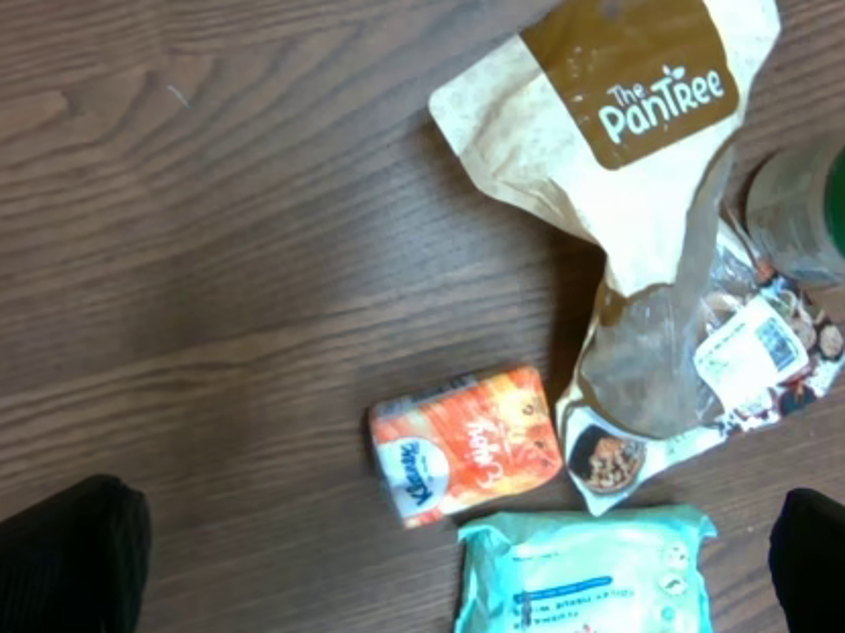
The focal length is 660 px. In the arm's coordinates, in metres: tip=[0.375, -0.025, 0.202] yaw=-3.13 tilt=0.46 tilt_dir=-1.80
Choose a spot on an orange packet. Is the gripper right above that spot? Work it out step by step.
Orange packet: pixel (463, 436)
Spot straight below the gripper: (398, 349)
Gap right in the image ≈ 0.027 m
Gap up in the image ≈ -0.034 m
Image right, in the arm's axes = (cos(yaw), sin(yaw)) = (cos(-3.13), sin(-3.13)) = (-1.000, -0.012)
Image up, in the arm's axes = (-sin(yaw), cos(yaw)) = (0.012, -1.000)
Move = gap right × image right + gap up × image up = 0.027 × (-1.000, -0.012) + (-0.034) × (0.012, -1.000) = (-0.027, 0.034) m
New position = tip + move = (0.375, -0.025) + (-0.027, 0.034) = (0.348, 0.009) m
Distance to move = √((-0.027)² + 0.034²) = 0.043 m
Lined up (within 0.02 m)? 0.043 ≥ 0.02, so no
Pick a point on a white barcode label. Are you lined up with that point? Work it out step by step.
White barcode label: pixel (752, 355)
Spot straight below the gripper: (398, 349)
Gap right in the image ≈ 0.157 m
Gap up in the image ≈ 0.000 m
Image right, in the arm's axes = (cos(yaw), sin(yaw)) = (cos(-3.13), sin(-3.13)) = (-1.000, -0.012)
Image up, in the arm's axes = (-sin(yaw), cos(yaw)) = (0.012, -1.000)
Move = gap right × image right + gap up × image up = 0.157 × (-1.000, -0.012) + 0.000 × (0.012, -1.000) = (-0.157, -0.002) m
New position = tip + move = (0.375, -0.025) + (-0.157, -0.002) = (0.218, -0.027) m
Distance to move = √((-0.157)² + (-0.002)²) = 0.157 m
Lined up (within 0.02 m)? 0.157 ≥ 0.02, so no
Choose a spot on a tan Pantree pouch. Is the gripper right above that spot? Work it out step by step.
Tan Pantree pouch: pixel (589, 119)
Spot straight below the gripper: (398, 349)
Gap right in the image ≈ 0.064 m
Gap up in the image ≈ 0.091 m
Image right, in the arm's axes = (cos(yaw), sin(yaw)) = (cos(-3.13), sin(-3.13)) = (-1.000, -0.012)
Image up, in the arm's axes = (-sin(yaw), cos(yaw)) = (0.012, -1.000)
Move = gap right × image right + gap up × image up = 0.064 × (-1.000, -0.012) + 0.091 × (0.012, -1.000) = (-0.063, -0.092) m
New position = tip + move = (0.375, -0.025) + (-0.063, -0.092) = (0.312, -0.117) m
Distance to move = √((-0.063)² + (-0.092)²) = 0.112 m
Lined up (within 0.02 m)? 0.112 ≥ 0.02, so no
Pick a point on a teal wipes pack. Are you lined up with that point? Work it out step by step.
Teal wipes pack: pixel (581, 579)
Spot straight below the gripper: (398, 349)
Gap right in the image ≈ 0.081 m
Gap up in the image ≈ -0.100 m
Image right, in the arm's axes = (cos(yaw), sin(yaw)) = (cos(-3.13), sin(-3.13)) = (-1.000, -0.012)
Image up, in the arm's axes = (-sin(yaw), cos(yaw)) = (0.012, -1.000)
Move = gap right × image right + gap up × image up = 0.081 × (-1.000, -0.012) + (-0.100) × (0.012, -1.000) = (-0.082, 0.099) m
New position = tip + move = (0.375, -0.025) + (-0.082, 0.099) = (0.293, 0.074) m
Distance to move = √((-0.082)² + 0.099²) = 0.129 m
Lined up (within 0.02 m)? 0.129 ≥ 0.02, so no
